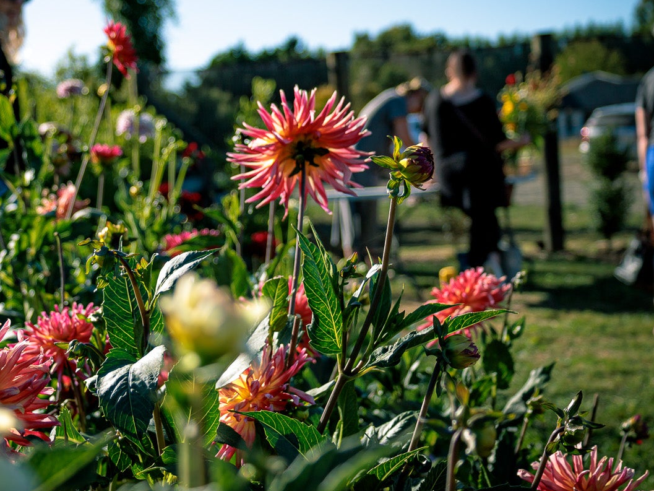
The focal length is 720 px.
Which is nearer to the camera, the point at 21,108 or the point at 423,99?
the point at 21,108

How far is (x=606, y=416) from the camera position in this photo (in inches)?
127

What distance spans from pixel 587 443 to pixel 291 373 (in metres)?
0.40

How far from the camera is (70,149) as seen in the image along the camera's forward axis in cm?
195

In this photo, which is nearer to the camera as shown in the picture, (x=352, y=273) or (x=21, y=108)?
(x=352, y=273)

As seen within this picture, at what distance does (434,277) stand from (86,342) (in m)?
5.02

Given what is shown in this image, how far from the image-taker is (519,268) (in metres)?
5.37

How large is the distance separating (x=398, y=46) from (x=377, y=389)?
1100 inches

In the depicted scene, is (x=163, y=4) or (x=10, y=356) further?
(x=163, y=4)

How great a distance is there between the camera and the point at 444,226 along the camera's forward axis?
7.61m

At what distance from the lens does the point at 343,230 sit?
235 inches

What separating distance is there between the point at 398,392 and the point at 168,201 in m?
1.04

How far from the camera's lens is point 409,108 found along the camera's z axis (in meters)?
5.68

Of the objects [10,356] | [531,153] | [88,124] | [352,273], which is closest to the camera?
[10,356]

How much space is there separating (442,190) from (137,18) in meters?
19.4

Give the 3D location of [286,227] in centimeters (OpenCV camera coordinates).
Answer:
(-7, -3, 113)

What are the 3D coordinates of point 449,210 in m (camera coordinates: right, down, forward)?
(1.21, -0.37, 7.56)

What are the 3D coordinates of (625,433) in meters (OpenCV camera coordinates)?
(0.44, 0.28, 1.19)

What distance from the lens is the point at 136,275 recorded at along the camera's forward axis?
2.38ft

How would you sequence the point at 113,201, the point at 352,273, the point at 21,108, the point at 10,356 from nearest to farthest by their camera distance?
the point at 10,356
the point at 352,273
the point at 21,108
the point at 113,201

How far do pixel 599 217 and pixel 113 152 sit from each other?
5729 mm

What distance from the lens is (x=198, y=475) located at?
333 mm

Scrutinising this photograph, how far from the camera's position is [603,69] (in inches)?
865
